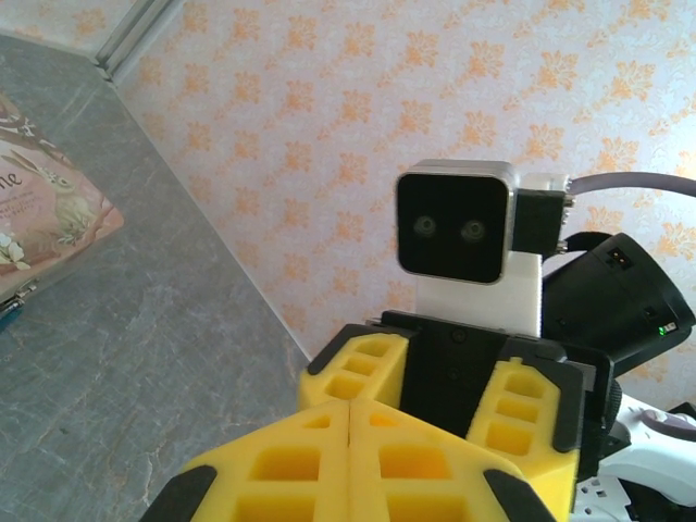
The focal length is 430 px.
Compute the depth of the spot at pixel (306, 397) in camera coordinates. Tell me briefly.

Somewhere near 12.6 centimeters.

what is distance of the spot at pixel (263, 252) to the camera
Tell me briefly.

Around 75.8 centimeters.

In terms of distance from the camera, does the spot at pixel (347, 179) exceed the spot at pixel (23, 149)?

Yep.

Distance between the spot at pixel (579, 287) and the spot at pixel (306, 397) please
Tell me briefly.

Estimated: 15.8 centimeters.

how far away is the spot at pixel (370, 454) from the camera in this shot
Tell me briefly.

Depth: 6.8 centimeters.

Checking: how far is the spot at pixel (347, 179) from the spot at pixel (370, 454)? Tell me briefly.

64.1 centimeters

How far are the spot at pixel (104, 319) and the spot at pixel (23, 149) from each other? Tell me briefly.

Approximately 17.3 centimeters.

